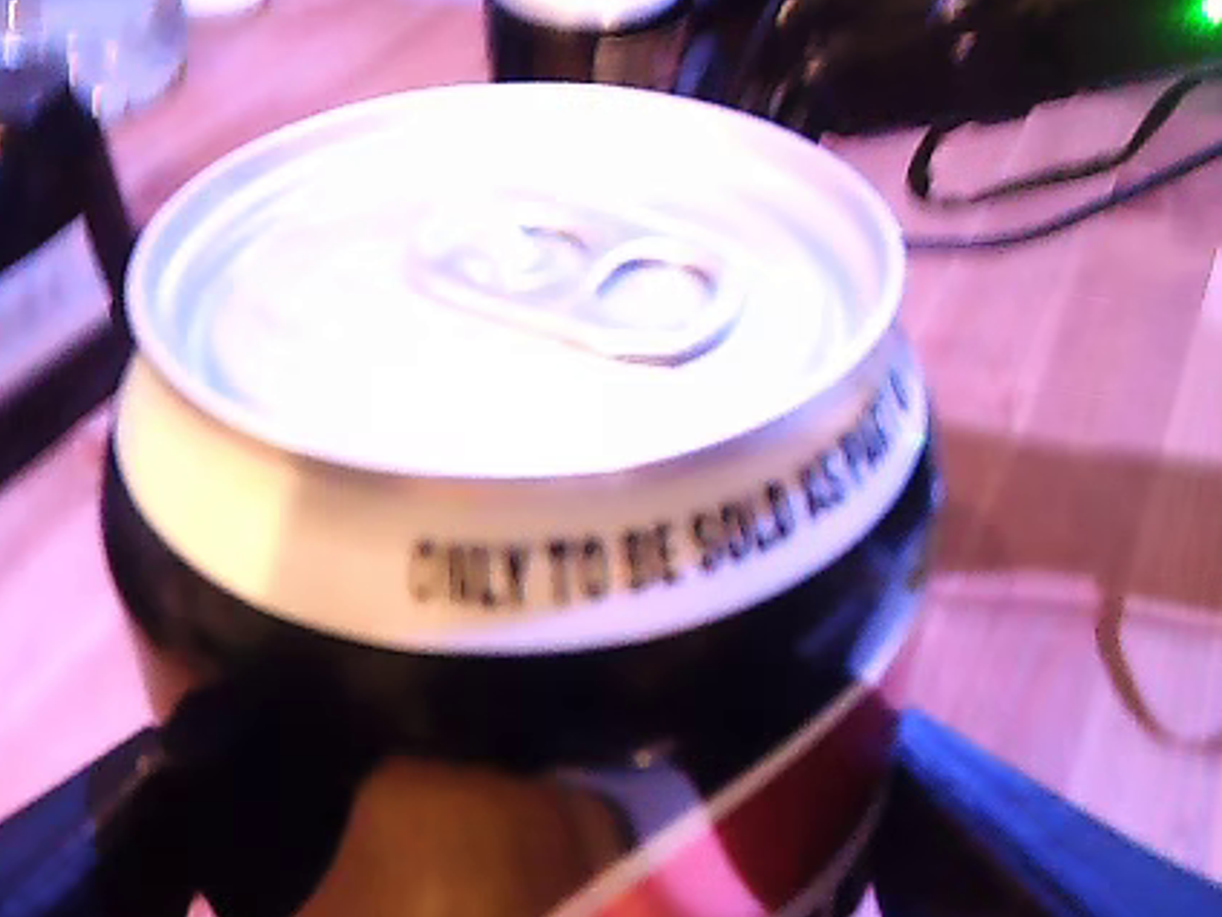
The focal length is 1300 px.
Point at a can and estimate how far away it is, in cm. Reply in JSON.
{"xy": [525, 431], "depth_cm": 8.0}
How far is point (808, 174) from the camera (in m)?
0.10
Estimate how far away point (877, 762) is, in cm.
10.1
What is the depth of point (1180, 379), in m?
0.49
